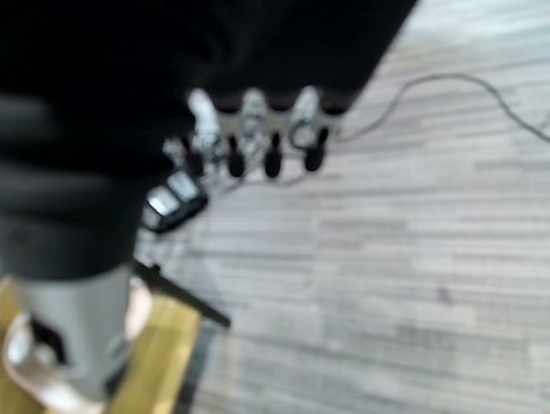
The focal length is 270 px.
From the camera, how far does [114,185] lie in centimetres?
6.8

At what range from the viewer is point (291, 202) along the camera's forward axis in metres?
0.85

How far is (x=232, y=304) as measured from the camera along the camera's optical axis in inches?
27.78

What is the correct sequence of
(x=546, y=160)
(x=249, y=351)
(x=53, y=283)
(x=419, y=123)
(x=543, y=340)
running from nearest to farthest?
(x=53, y=283), (x=543, y=340), (x=249, y=351), (x=546, y=160), (x=419, y=123)

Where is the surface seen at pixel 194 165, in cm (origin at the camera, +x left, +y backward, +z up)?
(5.2, -17.2, 2.7)

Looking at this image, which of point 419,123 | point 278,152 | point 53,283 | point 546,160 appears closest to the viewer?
point 53,283

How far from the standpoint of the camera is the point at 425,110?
89.8 cm

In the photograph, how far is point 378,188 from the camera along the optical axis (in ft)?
2.56

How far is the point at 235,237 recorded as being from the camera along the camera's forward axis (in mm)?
839

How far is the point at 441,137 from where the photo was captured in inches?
32.18

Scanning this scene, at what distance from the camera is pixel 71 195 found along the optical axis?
6.4 centimetres

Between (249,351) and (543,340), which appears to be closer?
(543,340)

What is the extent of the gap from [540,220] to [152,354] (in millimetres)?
877

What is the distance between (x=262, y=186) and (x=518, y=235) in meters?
0.66

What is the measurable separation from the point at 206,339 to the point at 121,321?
63.6cm

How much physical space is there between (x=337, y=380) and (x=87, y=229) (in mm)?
598

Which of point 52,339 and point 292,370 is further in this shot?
point 292,370

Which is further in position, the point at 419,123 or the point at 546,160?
the point at 419,123

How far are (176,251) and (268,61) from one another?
0.88 meters

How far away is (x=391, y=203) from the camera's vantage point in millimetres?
741

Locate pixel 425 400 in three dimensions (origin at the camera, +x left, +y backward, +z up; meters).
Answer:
(-0.264, -0.475, -0.340)

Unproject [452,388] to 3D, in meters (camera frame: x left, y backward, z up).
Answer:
(-0.309, -0.475, -0.317)

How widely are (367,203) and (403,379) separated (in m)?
0.42
